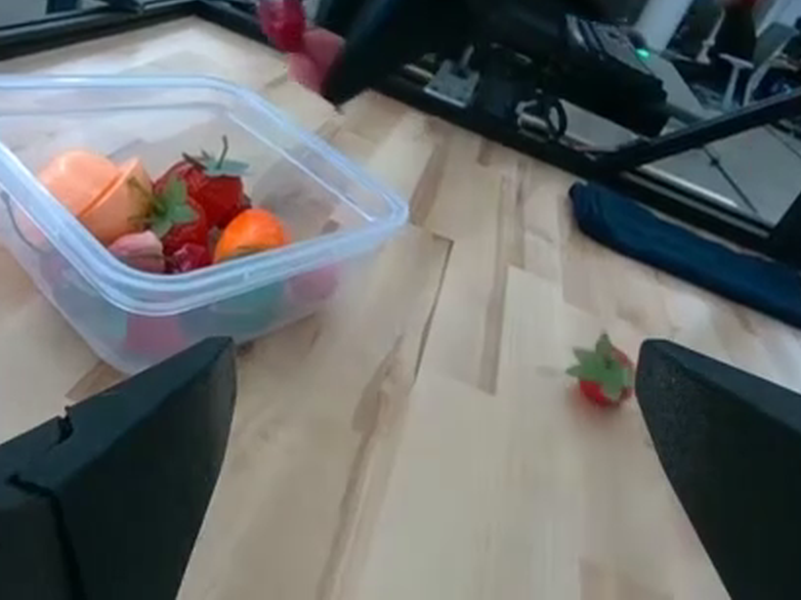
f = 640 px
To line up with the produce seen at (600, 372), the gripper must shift right.
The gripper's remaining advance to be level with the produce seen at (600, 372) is 24 cm.
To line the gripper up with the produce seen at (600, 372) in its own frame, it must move 14 cm down.
